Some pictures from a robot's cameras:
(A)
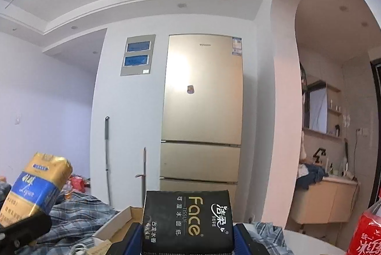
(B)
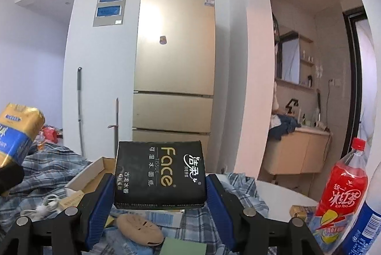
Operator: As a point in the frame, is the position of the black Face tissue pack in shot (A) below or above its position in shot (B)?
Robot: below
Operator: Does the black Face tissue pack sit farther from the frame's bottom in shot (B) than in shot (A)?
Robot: yes
